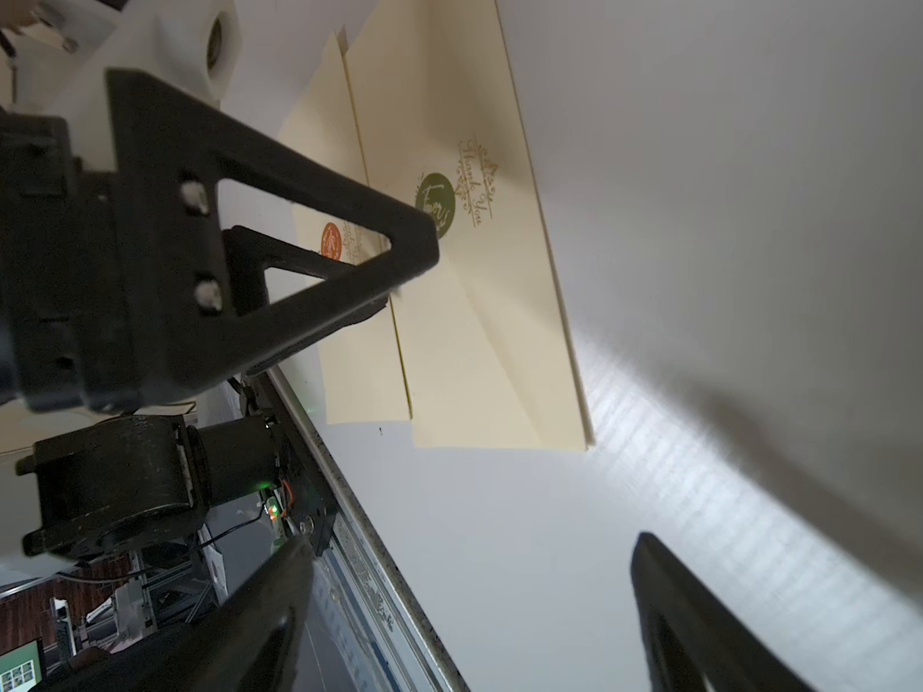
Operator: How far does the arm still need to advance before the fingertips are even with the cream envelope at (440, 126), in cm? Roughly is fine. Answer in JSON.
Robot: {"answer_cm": 14}
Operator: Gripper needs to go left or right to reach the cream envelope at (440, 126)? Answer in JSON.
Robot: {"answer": "left"}
